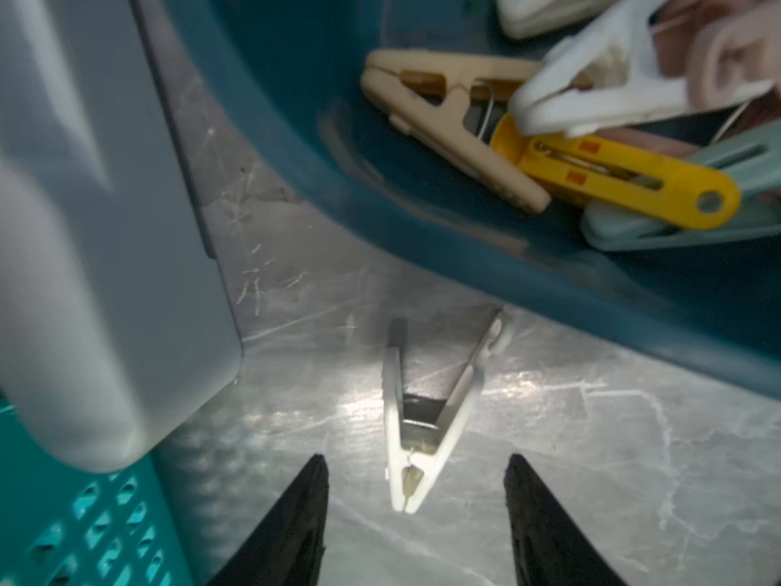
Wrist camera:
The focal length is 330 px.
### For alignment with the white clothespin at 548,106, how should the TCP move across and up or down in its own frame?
right 2.8 centimetres and up 8.9 centimetres

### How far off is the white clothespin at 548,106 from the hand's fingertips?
9.4 centimetres

